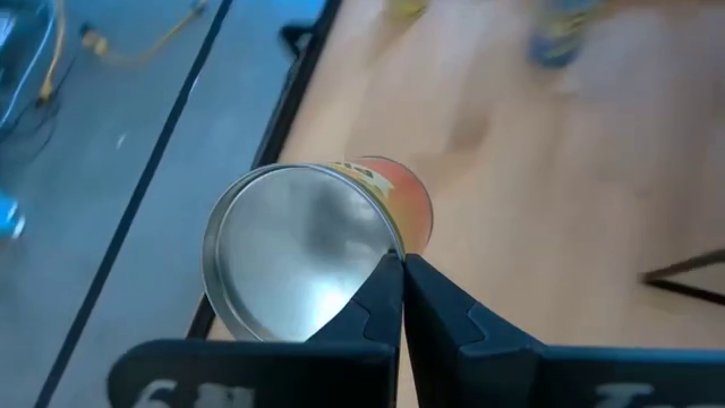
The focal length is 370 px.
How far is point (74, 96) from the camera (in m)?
2.042
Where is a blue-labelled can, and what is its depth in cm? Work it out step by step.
Location: (562, 33)
Opposite edges: (536, 22), (583, 36)
Size in pixels = sqrt((583 - 536)^2 + (36 - 22)^2) = 49 px
True size ≈ 6.0 cm
Distance = focal length * true size / size in pixels = 370 * 6.0 / 49 = 45.3 cm
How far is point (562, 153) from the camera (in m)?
0.455
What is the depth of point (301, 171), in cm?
12.8
